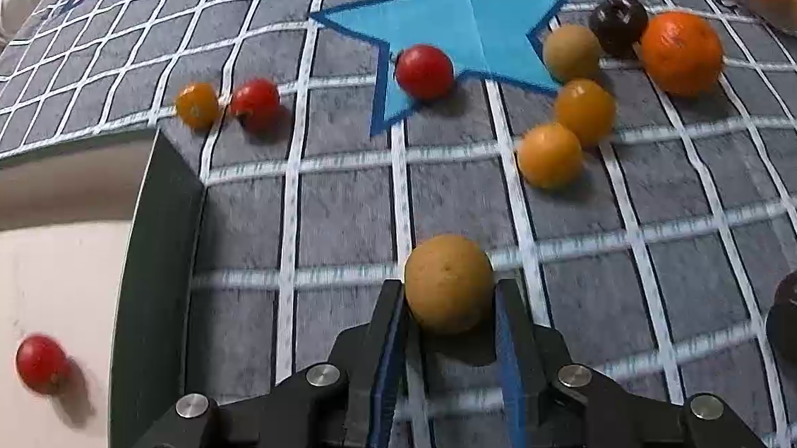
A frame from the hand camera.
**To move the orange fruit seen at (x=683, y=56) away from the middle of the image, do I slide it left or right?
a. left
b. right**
b. right

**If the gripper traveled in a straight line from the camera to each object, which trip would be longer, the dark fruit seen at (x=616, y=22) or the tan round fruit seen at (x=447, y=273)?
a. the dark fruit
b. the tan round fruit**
a. the dark fruit

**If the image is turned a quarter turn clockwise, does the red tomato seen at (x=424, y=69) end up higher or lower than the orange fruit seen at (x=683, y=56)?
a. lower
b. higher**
b. higher

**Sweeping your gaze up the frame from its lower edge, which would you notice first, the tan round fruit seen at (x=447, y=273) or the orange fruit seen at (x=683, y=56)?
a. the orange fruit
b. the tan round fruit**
b. the tan round fruit

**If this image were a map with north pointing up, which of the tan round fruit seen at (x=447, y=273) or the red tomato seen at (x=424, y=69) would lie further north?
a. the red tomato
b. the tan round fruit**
a. the red tomato

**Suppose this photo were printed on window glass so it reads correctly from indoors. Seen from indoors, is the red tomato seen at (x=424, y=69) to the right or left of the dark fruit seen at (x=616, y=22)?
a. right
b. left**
b. left

